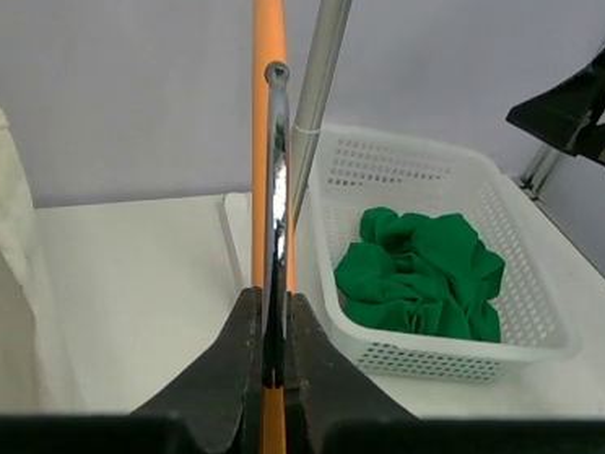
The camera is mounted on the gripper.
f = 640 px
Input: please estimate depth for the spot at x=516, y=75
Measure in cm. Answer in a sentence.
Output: The estimated depth of the spot at x=516, y=75 from the camera is 90.3 cm.
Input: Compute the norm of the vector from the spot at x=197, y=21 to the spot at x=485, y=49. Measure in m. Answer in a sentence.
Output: Between the spot at x=197, y=21 and the spot at x=485, y=49, the distance is 0.401 m.
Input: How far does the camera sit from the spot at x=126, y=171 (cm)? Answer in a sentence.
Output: The depth of the spot at x=126, y=171 is 74.8 cm.
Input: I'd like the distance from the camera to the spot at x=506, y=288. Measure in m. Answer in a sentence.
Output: The z-distance from the camera to the spot at x=506, y=288 is 0.748 m.
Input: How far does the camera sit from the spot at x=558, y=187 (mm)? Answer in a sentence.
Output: In this image, the depth of the spot at x=558, y=187 is roughly 1053 mm.
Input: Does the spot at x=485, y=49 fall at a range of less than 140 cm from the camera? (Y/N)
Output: Y.
